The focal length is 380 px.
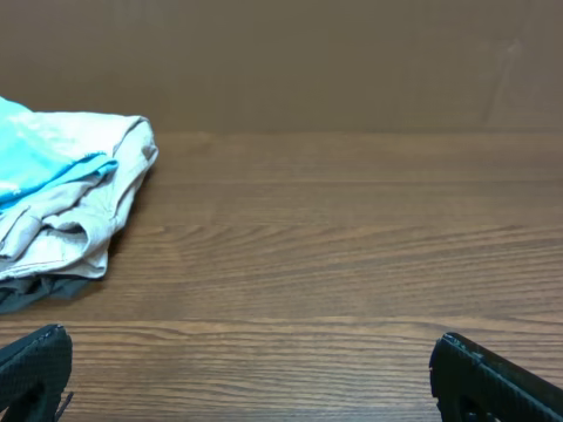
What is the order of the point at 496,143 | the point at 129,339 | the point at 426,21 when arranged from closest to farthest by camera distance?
1. the point at 129,339
2. the point at 426,21
3. the point at 496,143

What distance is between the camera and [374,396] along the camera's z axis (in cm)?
24.8

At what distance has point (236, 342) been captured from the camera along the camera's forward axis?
0.276 m

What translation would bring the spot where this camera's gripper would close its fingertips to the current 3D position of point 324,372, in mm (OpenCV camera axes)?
(36, 76, 166)

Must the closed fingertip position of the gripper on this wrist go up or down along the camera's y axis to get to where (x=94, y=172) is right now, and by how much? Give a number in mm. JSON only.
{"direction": "up", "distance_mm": 70}

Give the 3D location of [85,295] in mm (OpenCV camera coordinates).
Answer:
(-163, 71, 304)

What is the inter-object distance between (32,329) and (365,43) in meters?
0.517

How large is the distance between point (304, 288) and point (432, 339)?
103 mm

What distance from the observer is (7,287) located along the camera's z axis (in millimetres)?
270

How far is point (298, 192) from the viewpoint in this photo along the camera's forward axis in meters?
0.455

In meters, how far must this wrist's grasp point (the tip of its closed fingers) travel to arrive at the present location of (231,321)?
0.206

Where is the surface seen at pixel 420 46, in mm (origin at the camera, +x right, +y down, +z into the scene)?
(194, -231, 546)

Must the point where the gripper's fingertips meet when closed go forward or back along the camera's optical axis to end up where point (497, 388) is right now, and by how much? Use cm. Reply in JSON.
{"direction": "back", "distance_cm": 2.1}

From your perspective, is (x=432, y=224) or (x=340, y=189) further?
(x=340, y=189)

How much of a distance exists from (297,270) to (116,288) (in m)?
0.157

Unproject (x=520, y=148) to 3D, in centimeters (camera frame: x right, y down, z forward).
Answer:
(34.9, -9.2, 58.1)

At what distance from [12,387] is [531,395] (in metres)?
0.094

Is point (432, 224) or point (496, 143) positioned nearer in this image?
point (432, 224)

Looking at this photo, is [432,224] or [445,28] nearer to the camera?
[432,224]

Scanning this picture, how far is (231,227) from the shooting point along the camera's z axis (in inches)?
15.41

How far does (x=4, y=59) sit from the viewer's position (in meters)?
0.503

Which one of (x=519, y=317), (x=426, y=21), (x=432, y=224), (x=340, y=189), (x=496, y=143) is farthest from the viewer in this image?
(x=496, y=143)

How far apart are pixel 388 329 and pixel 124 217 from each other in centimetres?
24.5

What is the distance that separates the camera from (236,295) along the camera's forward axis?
314 mm

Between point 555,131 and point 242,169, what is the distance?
0.514m

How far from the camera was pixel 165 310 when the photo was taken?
29.8 centimetres

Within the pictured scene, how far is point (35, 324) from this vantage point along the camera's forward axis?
278 millimetres
